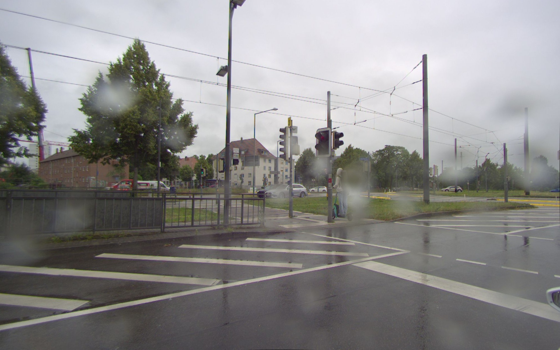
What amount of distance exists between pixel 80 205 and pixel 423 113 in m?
17.0

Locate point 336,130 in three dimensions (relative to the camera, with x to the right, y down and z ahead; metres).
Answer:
(1.90, -1.57, 10.00)

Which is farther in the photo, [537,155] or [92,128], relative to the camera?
[537,155]

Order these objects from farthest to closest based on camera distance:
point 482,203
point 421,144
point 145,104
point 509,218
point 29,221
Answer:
point 145,104 → point 421,144 → point 482,203 → point 509,218 → point 29,221

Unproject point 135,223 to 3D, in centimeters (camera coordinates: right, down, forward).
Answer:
(-348, 105, 682)

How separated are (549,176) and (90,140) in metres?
95.4

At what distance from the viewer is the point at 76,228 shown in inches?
244

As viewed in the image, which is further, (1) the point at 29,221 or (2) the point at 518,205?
(2) the point at 518,205

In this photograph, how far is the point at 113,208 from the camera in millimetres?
6528

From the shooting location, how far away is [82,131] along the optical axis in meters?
25.9

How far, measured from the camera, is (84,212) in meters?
6.28

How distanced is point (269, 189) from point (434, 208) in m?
15.8

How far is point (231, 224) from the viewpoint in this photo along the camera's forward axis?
26.8 feet

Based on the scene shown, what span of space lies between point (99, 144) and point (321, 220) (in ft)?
84.2

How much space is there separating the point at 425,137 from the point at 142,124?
22.1 m

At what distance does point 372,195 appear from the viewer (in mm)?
25963

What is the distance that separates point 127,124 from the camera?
24300 mm

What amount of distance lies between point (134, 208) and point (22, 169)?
9741cm

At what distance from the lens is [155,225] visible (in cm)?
698

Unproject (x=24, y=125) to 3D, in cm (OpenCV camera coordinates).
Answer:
(-2056, -394, 2286)

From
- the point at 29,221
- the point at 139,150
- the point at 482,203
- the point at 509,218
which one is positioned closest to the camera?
the point at 29,221

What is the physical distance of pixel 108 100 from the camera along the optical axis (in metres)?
25.4
